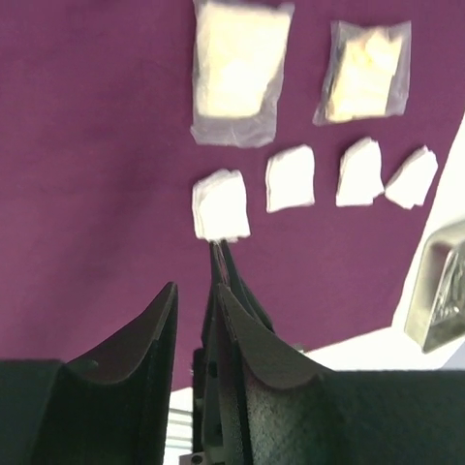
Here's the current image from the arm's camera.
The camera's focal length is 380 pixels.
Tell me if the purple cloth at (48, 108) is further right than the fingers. no
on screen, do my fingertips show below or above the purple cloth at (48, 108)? Below.
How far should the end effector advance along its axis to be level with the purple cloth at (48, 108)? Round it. 20 centimetres.
